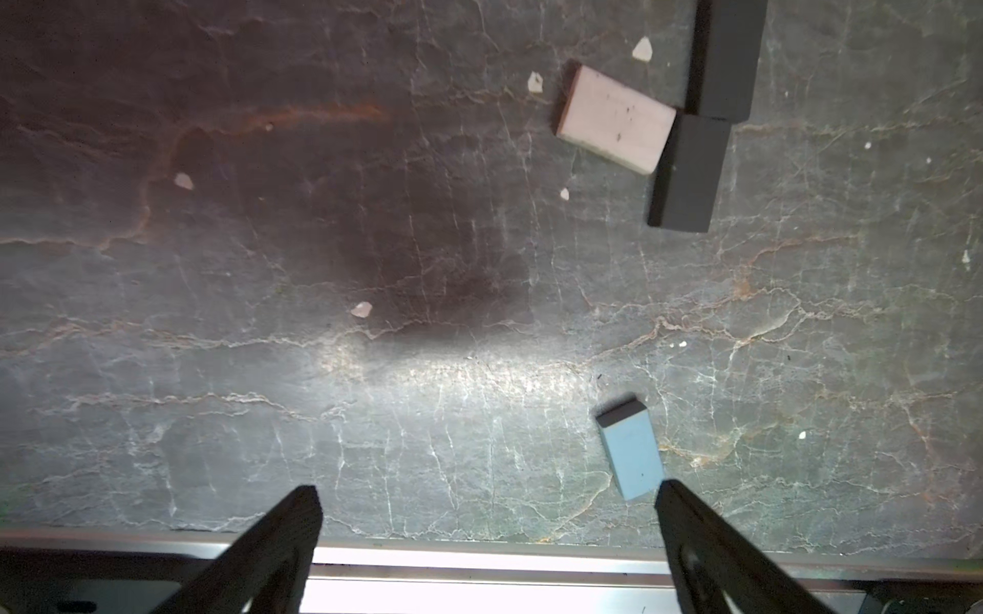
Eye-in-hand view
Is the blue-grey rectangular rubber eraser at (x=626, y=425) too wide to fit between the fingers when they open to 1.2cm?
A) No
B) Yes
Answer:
B
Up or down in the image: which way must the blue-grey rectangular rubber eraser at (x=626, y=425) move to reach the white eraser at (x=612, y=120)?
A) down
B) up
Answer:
B
